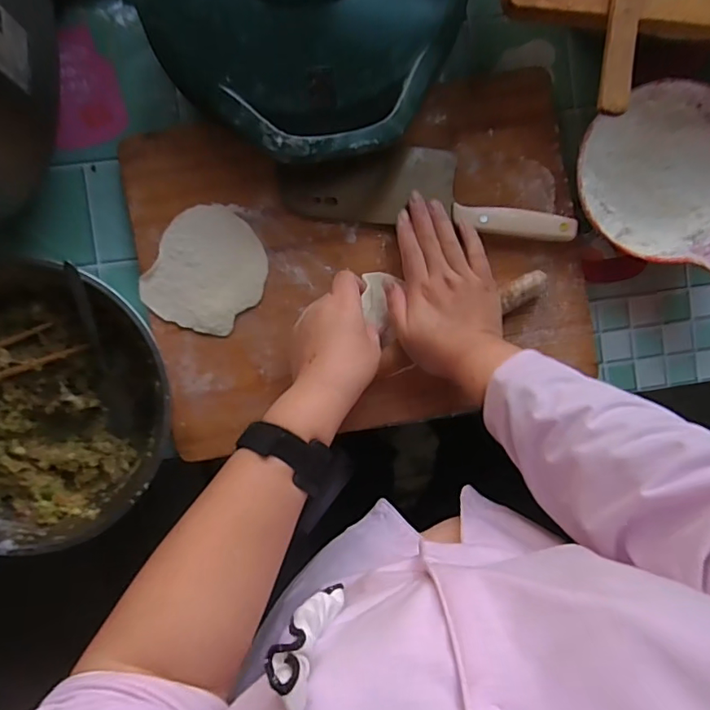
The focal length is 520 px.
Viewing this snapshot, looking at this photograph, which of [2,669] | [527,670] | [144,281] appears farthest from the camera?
[2,669]

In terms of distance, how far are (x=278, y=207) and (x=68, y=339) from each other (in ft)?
0.771

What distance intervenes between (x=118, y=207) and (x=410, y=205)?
0.298 m

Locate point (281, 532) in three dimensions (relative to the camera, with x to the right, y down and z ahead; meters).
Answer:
(-0.050, 0.120, 0.352)

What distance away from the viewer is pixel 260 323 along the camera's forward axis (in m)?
0.512

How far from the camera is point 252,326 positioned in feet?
1.678

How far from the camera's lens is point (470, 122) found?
0.512m

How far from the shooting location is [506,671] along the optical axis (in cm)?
18.1

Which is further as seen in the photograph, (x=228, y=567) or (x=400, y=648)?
(x=228, y=567)

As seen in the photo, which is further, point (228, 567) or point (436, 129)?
point (436, 129)

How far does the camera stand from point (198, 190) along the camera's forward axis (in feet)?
1.657

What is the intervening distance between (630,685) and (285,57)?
0.460 m

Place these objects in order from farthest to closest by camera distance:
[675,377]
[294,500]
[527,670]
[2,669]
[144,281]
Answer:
[2,669] → [675,377] → [144,281] → [294,500] → [527,670]

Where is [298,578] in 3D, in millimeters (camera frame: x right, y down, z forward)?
(-47, 187, 432)

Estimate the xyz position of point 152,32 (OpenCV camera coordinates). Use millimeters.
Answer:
(-173, -275, 442)

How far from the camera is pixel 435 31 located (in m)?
0.432

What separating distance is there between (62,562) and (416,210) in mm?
650

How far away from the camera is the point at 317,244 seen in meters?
0.512

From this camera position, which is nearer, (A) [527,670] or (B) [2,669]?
(A) [527,670]

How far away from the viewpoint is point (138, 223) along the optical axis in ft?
1.650

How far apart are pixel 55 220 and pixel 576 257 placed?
1.714 feet

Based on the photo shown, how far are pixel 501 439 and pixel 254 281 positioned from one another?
274 mm

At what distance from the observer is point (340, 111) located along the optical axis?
437 mm
